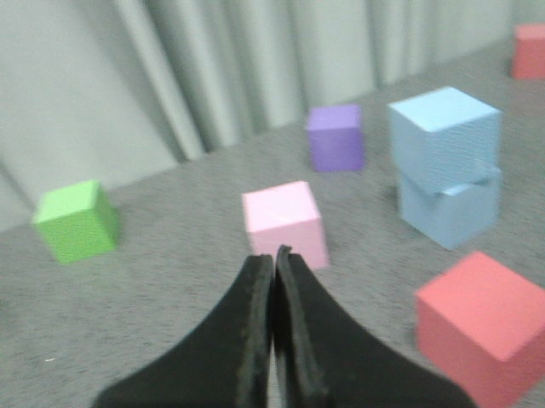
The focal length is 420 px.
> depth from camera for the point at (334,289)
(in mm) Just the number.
365
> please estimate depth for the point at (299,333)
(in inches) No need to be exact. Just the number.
3
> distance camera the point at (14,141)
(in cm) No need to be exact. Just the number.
53
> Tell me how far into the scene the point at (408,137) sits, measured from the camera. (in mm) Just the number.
346
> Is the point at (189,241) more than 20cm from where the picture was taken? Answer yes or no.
yes
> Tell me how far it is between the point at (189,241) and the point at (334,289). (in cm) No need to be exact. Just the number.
18
